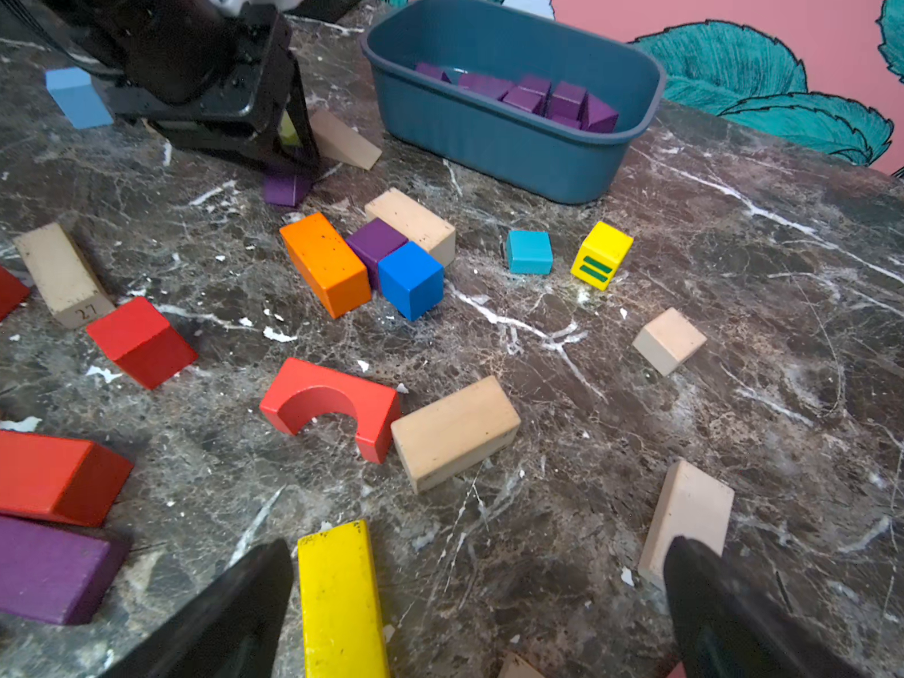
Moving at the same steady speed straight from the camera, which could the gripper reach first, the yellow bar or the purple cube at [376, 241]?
the yellow bar
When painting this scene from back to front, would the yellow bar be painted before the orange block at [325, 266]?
no
